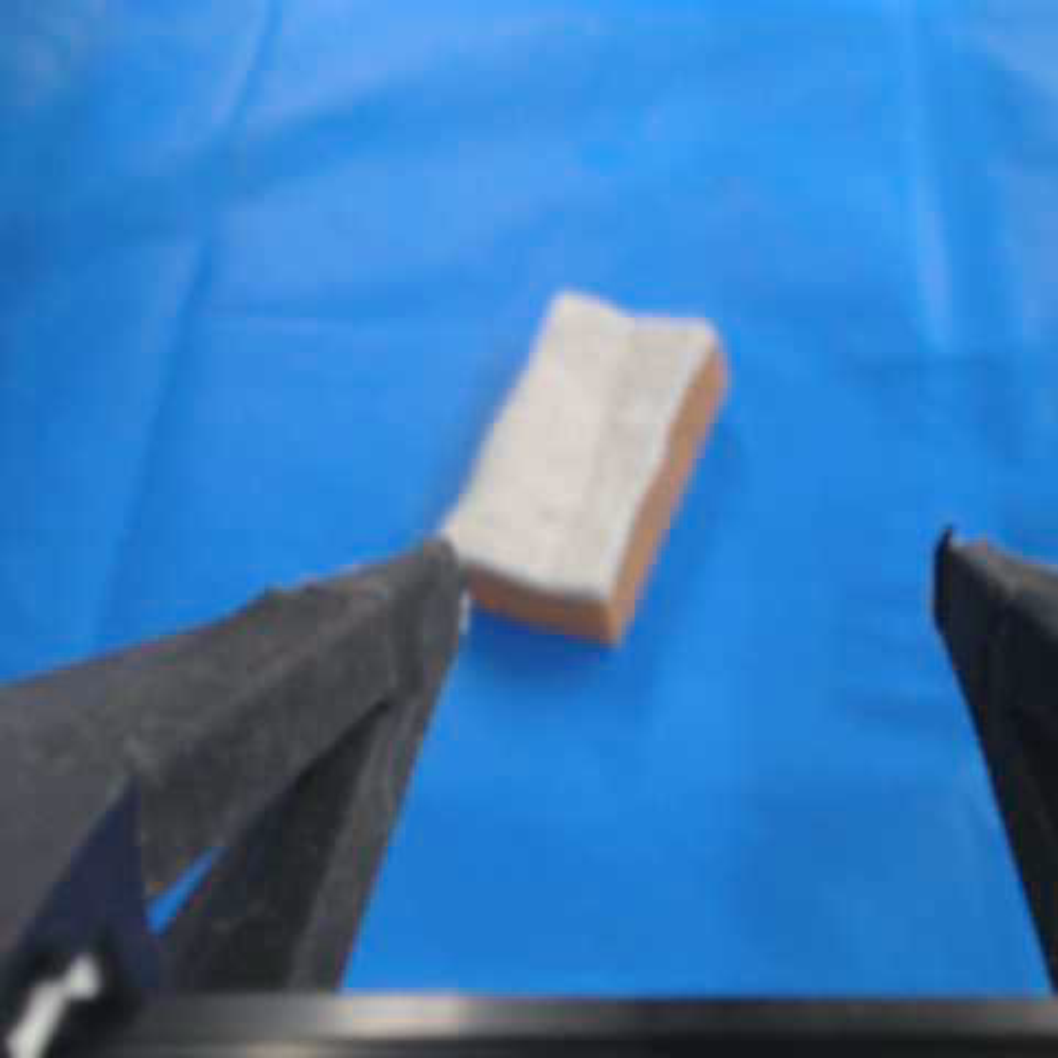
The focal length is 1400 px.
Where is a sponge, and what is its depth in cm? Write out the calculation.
Pixel: (591, 463)
Opposite edges: (517, 620), (642, 316)
Apparent size = √((642 - 517)² + (620 - 316)²) = 329 px
True size ≈ 10.6 cm
Depth = focal length · true size / apparent size = 1400 · 10.6 / 329 = 45.1 cm
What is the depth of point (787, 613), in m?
0.419
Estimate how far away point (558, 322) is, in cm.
44.3
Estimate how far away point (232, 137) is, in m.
0.536
